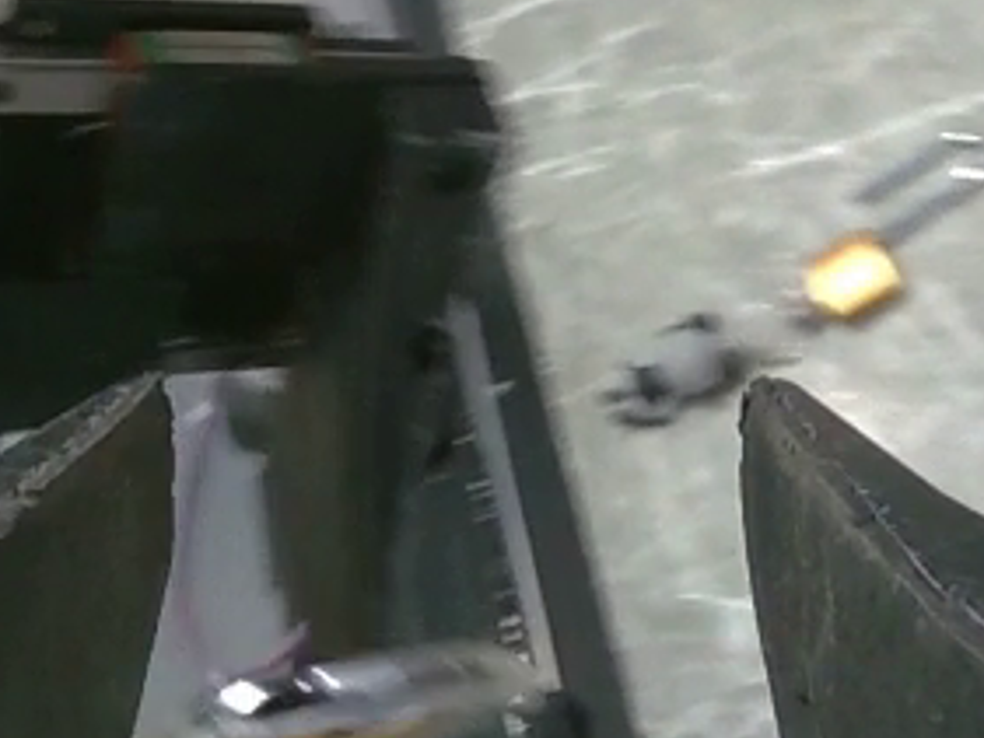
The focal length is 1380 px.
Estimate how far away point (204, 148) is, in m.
0.22
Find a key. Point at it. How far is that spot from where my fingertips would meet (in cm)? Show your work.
Where the fingertips would meet: pixel (455, 409), depth: about 14.9 cm
Key: pixel (849, 281), depth: about 51.4 cm
Ahead = object depth - fingertip depth = 51.4 - 14.9 = 36.5 cm
Right of the fingertips: about 13.4 cm
Down from the fingertips: about -0.2 cm
Total distance = sqrt(ahead^2 + right^2 + down^2) = sqrt(36.5^2 + 13.4^2 + (-0.2)^2) = 38.9 cm
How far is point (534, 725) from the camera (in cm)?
52.5
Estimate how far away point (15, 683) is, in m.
0.10
